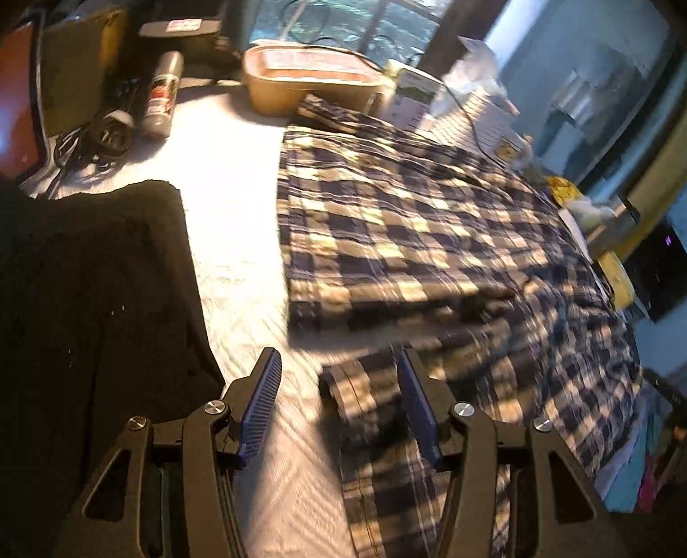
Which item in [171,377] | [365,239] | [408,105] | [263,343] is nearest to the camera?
[171,377]

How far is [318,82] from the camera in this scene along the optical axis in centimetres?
23.9

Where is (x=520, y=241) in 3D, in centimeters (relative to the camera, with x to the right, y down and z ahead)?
(20.1, -4.3, 26.6)

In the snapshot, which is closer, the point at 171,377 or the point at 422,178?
the point at 171,377

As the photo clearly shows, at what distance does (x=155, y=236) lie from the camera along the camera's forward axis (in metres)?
0.111

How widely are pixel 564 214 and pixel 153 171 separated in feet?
2.170

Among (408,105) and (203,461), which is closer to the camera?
(203,461)

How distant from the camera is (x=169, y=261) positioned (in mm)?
114

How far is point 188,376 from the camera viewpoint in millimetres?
99

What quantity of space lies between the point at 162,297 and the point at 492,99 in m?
0.470

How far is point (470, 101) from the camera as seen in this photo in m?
0.332

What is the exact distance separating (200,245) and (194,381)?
0.085 m

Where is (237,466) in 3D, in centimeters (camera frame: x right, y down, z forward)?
(-3.0, 5.3, 6.1)

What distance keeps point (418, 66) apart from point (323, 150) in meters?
0.380

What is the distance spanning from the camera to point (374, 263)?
0.599 feet

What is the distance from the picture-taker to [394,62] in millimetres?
262

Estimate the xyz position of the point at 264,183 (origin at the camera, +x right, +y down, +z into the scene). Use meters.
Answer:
(-0.062, -0.075, 0.201)

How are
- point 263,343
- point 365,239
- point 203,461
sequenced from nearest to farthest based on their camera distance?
point 203,461 < point 263,343 < point 365,239

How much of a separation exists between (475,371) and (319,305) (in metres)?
0.101

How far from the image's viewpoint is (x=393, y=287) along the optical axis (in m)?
0.170

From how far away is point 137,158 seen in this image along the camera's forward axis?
16.9 cm

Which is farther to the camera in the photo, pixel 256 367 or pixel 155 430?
pixel 256 367

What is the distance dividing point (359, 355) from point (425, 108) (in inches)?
12.84
